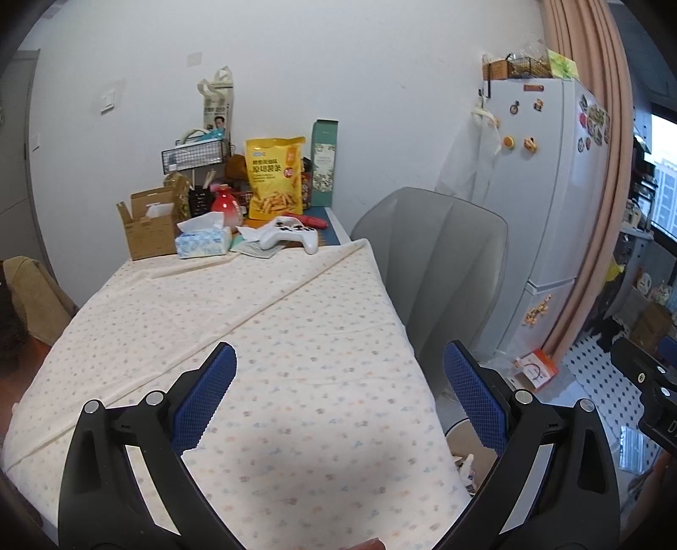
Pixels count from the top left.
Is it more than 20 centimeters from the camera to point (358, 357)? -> Yes
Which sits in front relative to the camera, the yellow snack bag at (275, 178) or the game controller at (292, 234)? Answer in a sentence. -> Depth-wise, of the yellow snack bag at (275, 178) and the game controller at (292, 234), the nearer is the game controller.
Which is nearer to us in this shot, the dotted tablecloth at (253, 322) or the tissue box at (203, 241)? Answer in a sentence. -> Between the dotted tablecloth at (253, 322) and the tissue box at (203, 241), the one closer to the camera is the dotted tablecloth.
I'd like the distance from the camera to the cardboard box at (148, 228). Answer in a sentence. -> The distance between the lens and the cardboard box at (148, 228) is 56.0 centimeters.
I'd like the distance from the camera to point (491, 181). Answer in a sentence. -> Measured from the camera, point (491, 181) is 101.0 centimeters away.
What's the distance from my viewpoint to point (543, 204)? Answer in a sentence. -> The estimated depth of point (543, 204) from the camera is 74.8 centimeters.
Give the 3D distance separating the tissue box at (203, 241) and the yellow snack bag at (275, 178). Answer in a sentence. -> The actual distance between the tissue box at (203, 241) and the yellow snack bag at (275, 178) is close to 35.2 centimeters.
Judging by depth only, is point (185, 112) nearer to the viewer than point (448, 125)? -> Yes
